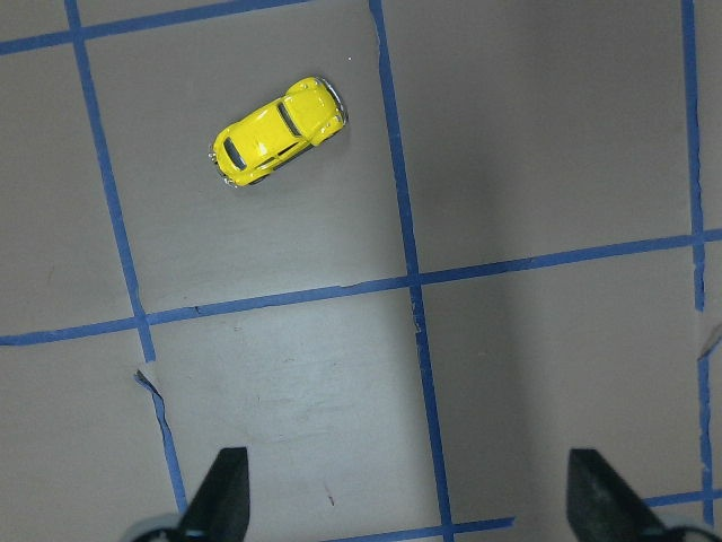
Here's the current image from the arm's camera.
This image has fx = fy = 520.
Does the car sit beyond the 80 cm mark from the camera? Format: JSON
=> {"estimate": false}
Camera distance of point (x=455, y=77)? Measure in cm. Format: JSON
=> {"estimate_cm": 42.2}
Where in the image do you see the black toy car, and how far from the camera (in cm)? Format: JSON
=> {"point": null, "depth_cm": null}
